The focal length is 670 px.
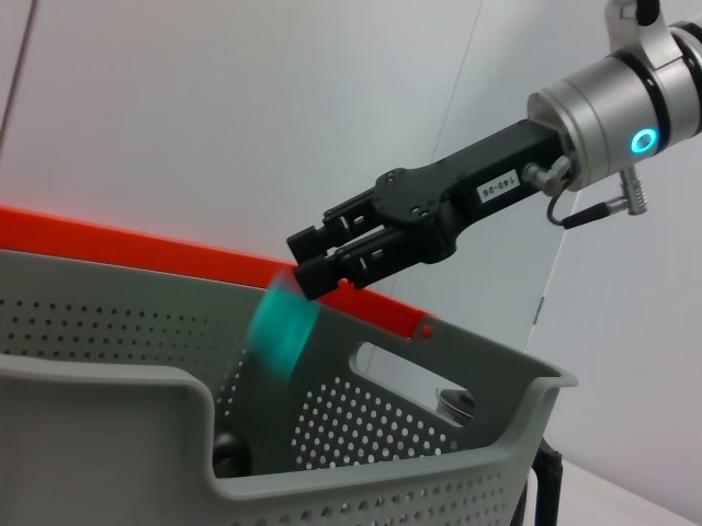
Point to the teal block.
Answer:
[282,329]

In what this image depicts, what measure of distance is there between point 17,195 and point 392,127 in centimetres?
33.2

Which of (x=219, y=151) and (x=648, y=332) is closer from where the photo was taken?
(x=219, y=151)

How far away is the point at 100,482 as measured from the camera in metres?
0.178

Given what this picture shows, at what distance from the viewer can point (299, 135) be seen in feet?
1.738

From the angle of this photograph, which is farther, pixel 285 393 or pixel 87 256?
pixel 285 393

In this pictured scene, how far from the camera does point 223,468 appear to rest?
45.5 centimetres

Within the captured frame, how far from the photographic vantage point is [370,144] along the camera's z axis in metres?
0.592

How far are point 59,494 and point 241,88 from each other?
35.8cm

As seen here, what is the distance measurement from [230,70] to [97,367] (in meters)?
0.342

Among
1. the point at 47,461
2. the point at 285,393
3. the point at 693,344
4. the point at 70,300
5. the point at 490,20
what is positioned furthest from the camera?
the point at 693,344

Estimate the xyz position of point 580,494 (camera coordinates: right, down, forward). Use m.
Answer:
(0.283, 0.273, 0.805)

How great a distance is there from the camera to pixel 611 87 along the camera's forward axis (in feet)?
1.130

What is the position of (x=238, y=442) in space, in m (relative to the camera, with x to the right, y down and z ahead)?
(-0.074, 0.123, 0.471)

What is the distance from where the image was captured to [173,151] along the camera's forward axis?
1.480ft

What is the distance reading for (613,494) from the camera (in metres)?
0.847

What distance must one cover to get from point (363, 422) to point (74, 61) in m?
0.308

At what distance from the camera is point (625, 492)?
86.5cm
